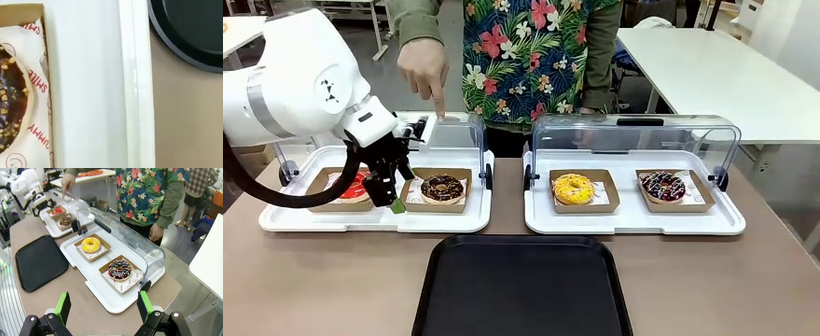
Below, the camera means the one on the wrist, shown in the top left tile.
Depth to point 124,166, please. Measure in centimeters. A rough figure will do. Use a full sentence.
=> The distance between the lens and point 124,166 is 22 cm.
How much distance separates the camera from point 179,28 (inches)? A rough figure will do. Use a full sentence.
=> From where the picture was taken, point 179,28 is about 9 in away.
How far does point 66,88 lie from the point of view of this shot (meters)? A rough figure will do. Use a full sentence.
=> Measured from the camera, point 66,88 is 0.22 m away.
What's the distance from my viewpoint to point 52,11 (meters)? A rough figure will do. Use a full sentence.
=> The camera sees point 52,11 at a depth of 0.22 m.
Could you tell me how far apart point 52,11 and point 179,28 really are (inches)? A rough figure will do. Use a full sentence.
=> Taking depth into account, point 52,11 and point 179,28 are 4 in apart.
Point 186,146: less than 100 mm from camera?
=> Nope.
